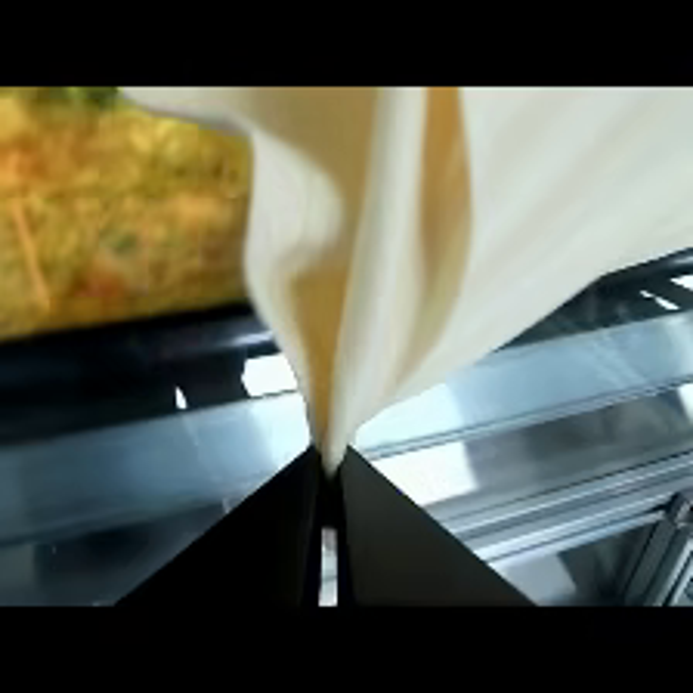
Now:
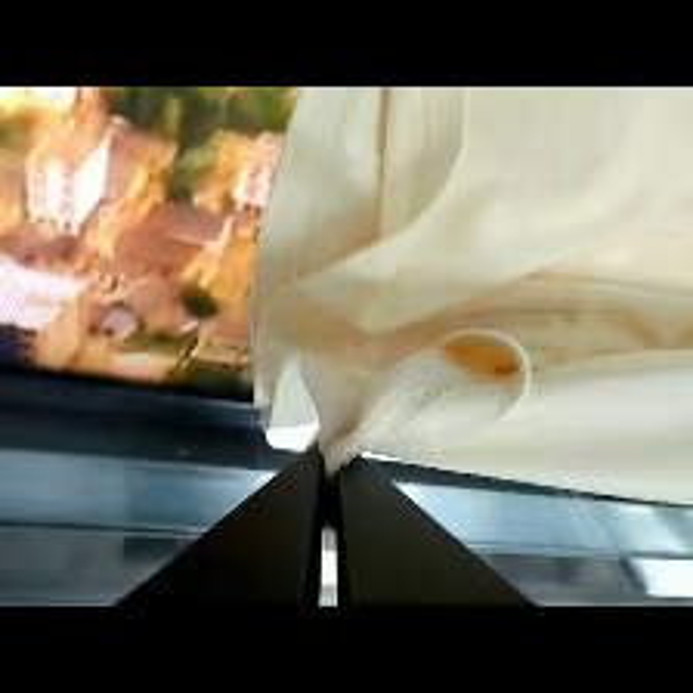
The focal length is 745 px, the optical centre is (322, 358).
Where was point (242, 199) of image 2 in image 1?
out of view
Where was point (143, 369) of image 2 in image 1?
out of view
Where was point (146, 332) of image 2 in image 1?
out of view
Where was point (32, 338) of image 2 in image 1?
out of view
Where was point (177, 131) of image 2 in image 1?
out of view
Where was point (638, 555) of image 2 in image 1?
[678, 383]
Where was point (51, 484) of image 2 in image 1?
out of view
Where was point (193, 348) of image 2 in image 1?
out of view
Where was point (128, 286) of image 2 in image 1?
out of view
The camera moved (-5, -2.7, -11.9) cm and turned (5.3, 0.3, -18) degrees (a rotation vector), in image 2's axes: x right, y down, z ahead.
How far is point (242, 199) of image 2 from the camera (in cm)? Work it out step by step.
Same point in image 1: out of view, so can't triangulate
Depth ~ 26.6 cm
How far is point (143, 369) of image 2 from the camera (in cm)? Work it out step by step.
Same point in image 1: out of view, so can't triangulate
Depth ~ 30.1 cm
